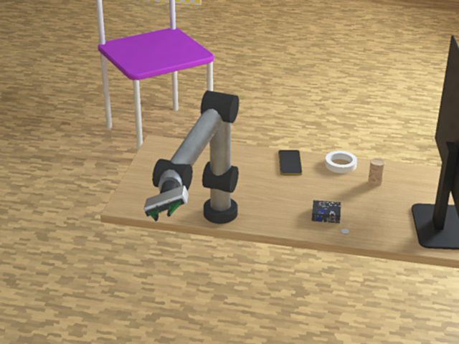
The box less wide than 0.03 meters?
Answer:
no
